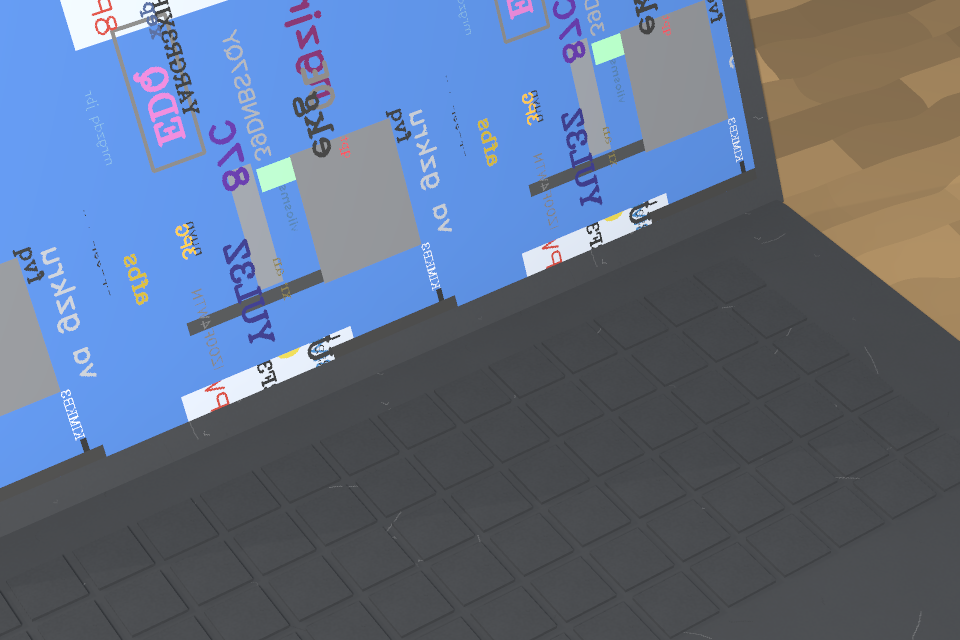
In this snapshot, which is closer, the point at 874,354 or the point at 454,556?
the point at 454,556

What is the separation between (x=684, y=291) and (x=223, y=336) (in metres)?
0.145

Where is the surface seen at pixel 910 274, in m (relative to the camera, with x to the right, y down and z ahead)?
(0.137, -0.014, 0.661)

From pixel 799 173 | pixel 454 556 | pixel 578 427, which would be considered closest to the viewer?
pixel 454 556

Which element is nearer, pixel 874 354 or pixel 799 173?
pixel 874 354

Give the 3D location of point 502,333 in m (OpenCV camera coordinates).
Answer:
(0.007, 0.004, 0.619)

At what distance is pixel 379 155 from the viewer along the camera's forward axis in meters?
0.593

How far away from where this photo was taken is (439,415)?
0.591 m

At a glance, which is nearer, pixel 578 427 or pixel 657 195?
pixel 578 427

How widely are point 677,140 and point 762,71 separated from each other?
0.375 feet

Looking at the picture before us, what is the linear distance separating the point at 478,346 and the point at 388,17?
0.330 feet

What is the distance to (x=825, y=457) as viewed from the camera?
0.579 m

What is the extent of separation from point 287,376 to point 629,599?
0.120m

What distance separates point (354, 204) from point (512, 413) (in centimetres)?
7.5

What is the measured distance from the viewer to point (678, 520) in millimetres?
561

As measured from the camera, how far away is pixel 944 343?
61.8 centimetres

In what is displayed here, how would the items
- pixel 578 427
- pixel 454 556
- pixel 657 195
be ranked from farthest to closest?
pixel 657 195, pixel 578 427, pixel 454 556

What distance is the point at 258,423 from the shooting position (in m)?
0.589

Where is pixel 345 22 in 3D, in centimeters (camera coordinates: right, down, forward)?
(-3.8, -8.3, 58.0)

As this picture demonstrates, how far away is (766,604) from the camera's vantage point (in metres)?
0.539

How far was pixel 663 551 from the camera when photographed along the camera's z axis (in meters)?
0.553

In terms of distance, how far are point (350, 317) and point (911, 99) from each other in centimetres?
24.6

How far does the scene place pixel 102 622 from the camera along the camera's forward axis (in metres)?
0.532
